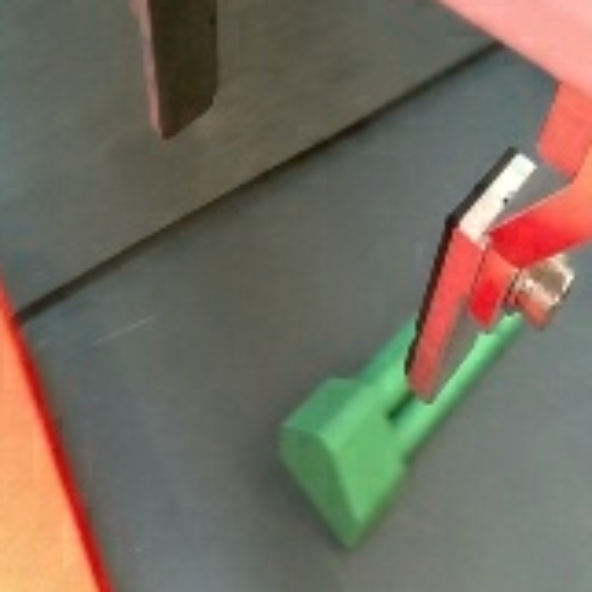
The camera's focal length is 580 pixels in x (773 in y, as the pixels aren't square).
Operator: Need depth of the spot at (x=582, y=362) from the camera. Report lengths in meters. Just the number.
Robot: 0.26
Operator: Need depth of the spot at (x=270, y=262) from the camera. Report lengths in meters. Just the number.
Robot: 0.28
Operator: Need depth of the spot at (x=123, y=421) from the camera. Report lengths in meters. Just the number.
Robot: 0.23
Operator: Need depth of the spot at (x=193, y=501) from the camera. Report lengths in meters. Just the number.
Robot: 0.22
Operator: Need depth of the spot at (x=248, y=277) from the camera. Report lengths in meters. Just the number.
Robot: 0.27
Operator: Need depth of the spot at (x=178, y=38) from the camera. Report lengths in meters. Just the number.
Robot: 0.15
